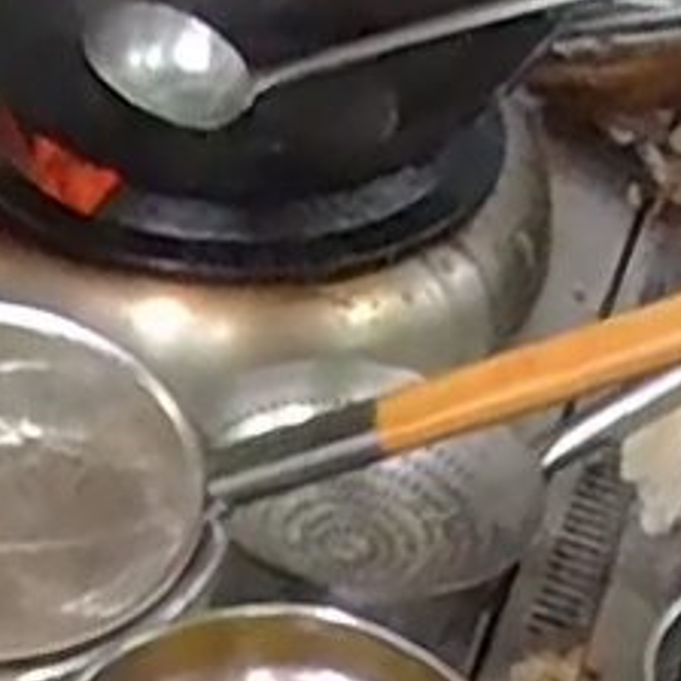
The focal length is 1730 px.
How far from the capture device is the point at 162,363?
1280 mm

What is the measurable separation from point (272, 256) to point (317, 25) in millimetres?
336

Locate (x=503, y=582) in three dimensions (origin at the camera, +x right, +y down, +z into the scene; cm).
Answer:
(10.4, 15.5, 112.9)

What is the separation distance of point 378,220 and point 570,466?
230 mm

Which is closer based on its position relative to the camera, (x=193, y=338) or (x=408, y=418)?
(x=408, y=418)

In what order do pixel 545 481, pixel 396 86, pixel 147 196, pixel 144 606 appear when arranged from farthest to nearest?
pixel 396 86, pixel 147 196, pixel 545 481, pixel 144 606

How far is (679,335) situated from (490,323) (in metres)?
0.465

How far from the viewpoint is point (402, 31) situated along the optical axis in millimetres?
1442

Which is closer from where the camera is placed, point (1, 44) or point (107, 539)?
point (107, 539)

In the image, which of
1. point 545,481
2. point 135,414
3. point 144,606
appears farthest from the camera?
point 545,481

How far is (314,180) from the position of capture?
1.345 metres

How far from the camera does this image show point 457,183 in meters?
1.321

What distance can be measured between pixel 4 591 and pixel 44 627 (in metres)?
0.051

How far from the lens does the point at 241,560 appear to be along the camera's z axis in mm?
1039

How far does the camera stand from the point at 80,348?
999 mm

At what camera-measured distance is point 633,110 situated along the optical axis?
1.596 metres

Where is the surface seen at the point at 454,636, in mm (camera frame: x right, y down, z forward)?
(71, 187, 1107)

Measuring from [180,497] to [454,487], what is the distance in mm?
306

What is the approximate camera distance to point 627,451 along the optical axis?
1172 millimetres

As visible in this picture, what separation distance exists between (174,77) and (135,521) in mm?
562

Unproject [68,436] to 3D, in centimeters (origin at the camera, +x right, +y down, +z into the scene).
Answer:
(-15.4, 5.4, 97.0)

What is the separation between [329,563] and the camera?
1.156 metres

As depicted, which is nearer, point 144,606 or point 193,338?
point 144,606
